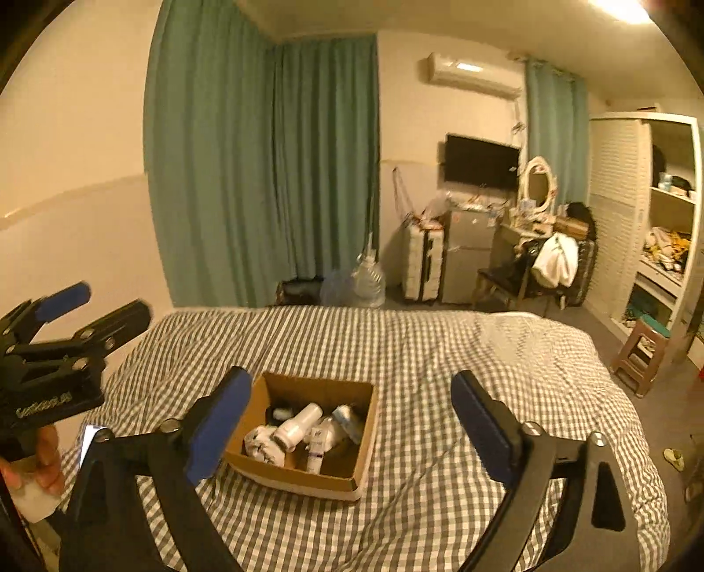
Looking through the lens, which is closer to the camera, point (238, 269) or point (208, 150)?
point (208, 150)

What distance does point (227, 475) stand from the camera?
38.1cm

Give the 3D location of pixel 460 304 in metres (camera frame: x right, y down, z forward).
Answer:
(0.964, 0.071, 2.239)

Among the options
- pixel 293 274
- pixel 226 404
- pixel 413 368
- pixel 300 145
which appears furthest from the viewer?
pixel 293 274

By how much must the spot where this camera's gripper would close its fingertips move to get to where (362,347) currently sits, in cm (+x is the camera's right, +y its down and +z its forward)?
(3.1, 9.4, 55.3)

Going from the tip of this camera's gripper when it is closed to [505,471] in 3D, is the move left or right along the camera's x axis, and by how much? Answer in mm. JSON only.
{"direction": "right", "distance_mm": 54}

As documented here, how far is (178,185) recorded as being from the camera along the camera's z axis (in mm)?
1016

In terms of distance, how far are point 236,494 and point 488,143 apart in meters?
2.74

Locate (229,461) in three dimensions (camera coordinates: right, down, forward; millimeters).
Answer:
(-189, 260, 341)

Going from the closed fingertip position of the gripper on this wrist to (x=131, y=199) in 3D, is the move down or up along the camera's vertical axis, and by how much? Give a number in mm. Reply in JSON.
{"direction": "up", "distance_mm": 375}

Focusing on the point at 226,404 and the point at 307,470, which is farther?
the point at 307,470

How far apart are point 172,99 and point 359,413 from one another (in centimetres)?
144.3

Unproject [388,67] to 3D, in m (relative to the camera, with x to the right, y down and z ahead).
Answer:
(0.345, -2.008, 1.761)

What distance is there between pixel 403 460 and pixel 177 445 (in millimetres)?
430

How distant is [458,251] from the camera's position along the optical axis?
2.06 meters

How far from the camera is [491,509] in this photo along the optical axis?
0.26m

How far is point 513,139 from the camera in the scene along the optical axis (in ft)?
6.30

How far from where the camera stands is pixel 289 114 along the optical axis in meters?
1.96

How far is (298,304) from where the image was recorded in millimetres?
2287

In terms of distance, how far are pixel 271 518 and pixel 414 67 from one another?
2870mm

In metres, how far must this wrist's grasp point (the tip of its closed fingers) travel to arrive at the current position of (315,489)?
0.32

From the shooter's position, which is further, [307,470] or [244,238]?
[244,238]

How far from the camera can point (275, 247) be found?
232.4cm

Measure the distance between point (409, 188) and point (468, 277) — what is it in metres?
0.92

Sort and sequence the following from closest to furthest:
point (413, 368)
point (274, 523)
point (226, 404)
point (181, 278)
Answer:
point (226, 404) → point (274, 523) → point (413, 368) → point (181, 278)

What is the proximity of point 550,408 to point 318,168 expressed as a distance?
232.3 centimetres

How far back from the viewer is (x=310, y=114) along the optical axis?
1973mm
